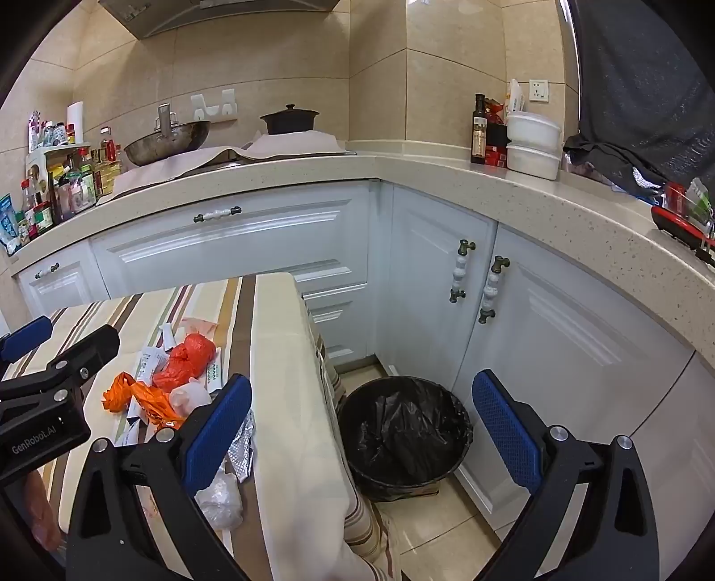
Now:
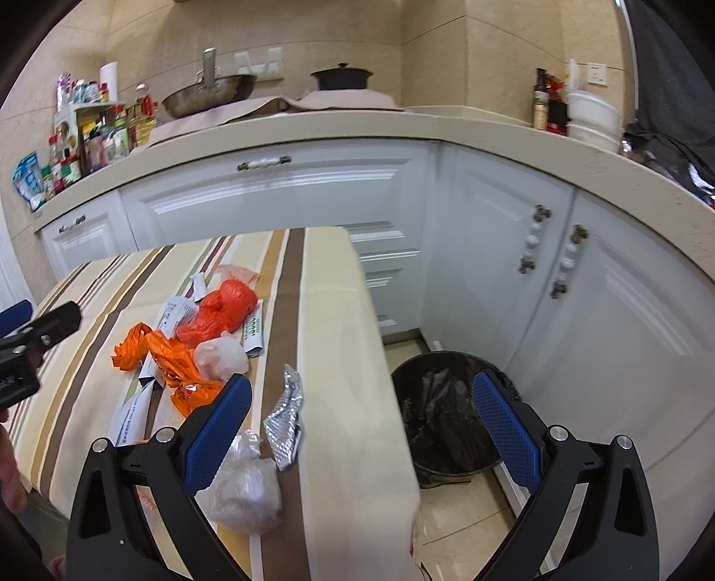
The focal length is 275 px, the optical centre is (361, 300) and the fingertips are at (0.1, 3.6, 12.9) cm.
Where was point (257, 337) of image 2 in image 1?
[217, 380]
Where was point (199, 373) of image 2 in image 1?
[175, 412]
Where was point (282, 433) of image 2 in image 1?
[240, 454]
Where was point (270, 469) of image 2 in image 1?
[232, 481]
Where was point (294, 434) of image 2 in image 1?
[248, 454]
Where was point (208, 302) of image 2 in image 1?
[176, 354]
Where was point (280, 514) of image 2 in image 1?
[242, 514]
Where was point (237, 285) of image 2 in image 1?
[198, 338]
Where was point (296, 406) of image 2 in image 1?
[249, 433]
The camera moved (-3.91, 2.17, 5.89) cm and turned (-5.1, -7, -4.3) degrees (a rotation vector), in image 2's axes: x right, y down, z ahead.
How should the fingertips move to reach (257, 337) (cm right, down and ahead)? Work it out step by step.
Match in image 1: (217, 380)
Lens distortion: too large to triangulate
Depth by eye ~ 25.3 cm
Right of the camera ~ -10.1 cm
Down from the camera ~ 3.6 cm
Offset = (right, down, depth) - fingertips = (-10.1, 3.6, 25.3) - (0.1, 3.6, 12.9) = (-10.2, 0.0, 12.4) cm
Between the fingers? no
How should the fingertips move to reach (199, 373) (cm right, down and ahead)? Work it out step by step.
Match in image 1: (175, 412)
Lens distortion: too large to triangulate
Depth by eye ~ 18.6 cm
Right of the camera ~ -12.9 cm
Down from the camera ~ 5.8 cm
Offset = (right, down, depth) - fingertips = (-12.9, 5.8, 18.6) - (0.1, 3.6, 12.9) = (-13.0, 2.2, 5.7) cm
Between the fingers? no
